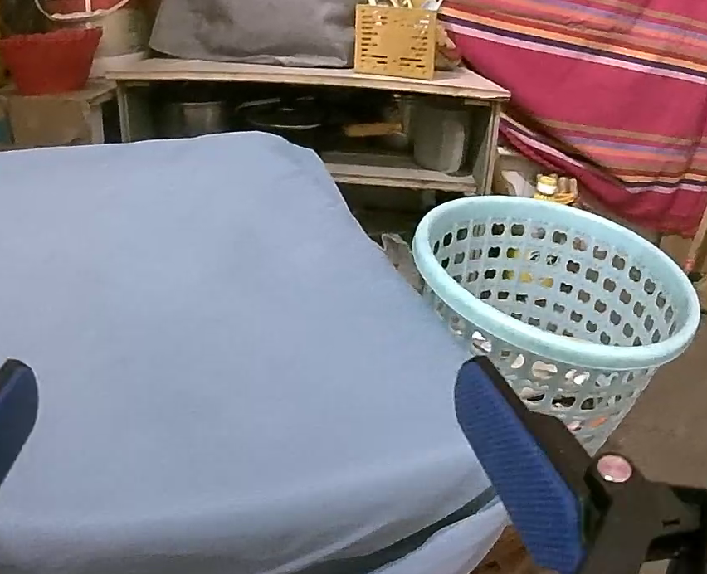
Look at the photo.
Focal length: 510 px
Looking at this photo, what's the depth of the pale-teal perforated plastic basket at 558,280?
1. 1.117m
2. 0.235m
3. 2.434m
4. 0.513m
4
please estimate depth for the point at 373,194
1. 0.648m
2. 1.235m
2
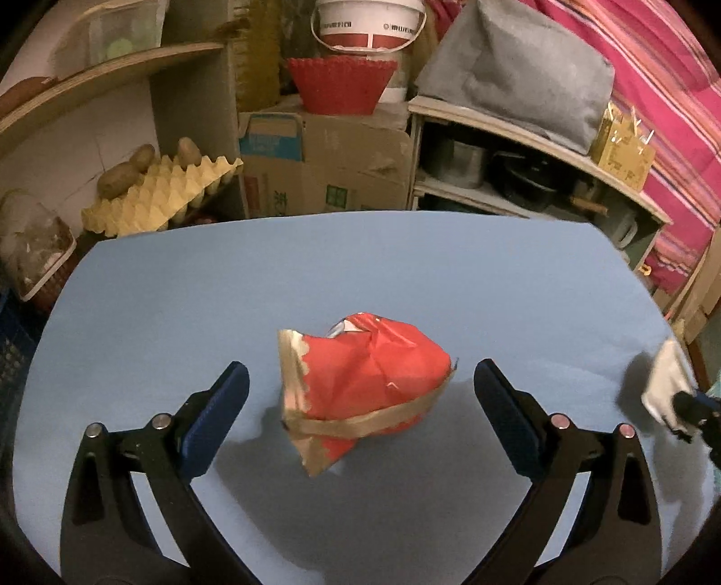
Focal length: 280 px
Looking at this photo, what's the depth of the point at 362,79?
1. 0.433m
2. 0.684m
1
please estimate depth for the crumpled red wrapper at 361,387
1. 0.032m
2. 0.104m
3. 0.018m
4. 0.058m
2
